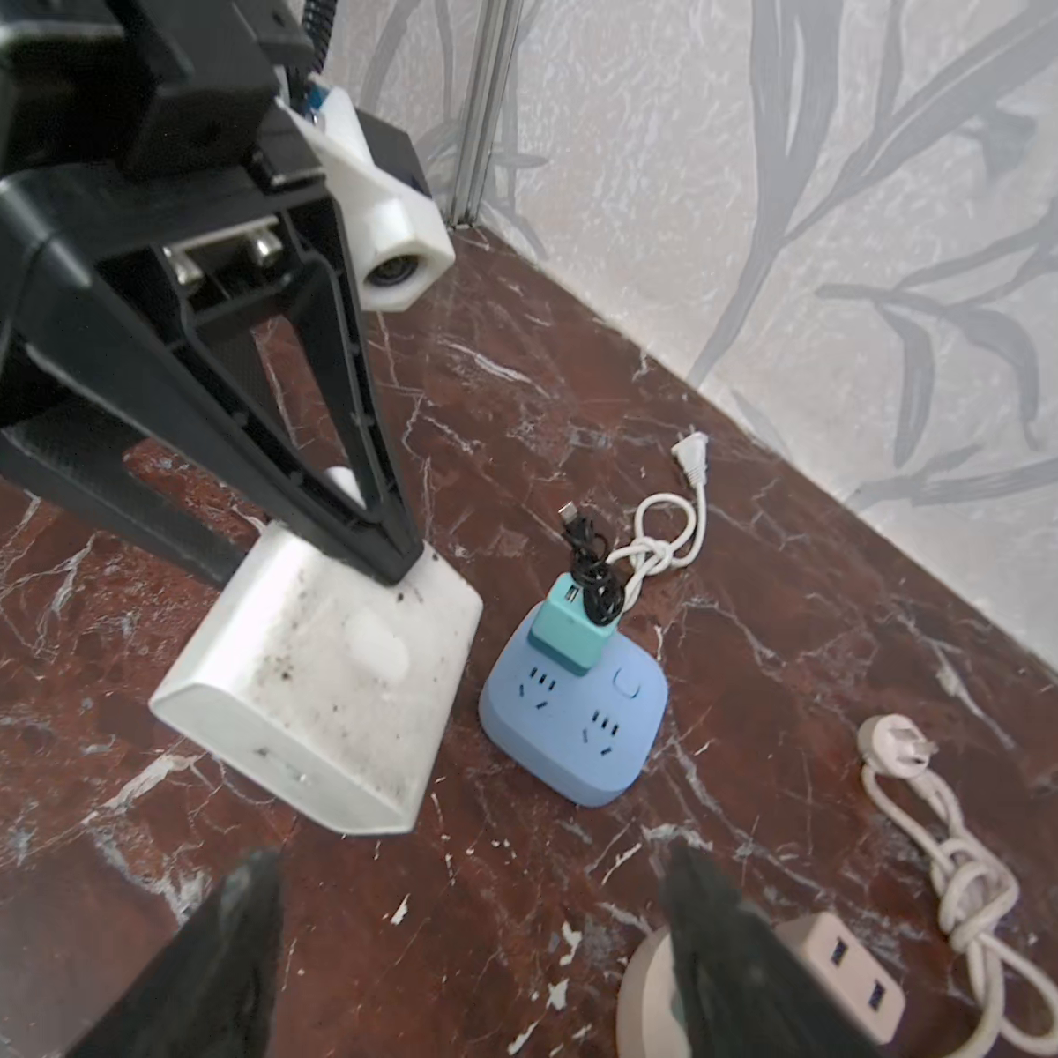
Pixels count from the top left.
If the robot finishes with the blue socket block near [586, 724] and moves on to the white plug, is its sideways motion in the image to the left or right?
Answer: left
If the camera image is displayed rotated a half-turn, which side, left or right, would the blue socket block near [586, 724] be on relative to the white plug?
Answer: left
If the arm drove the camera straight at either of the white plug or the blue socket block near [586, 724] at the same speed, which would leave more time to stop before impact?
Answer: the blue socket block
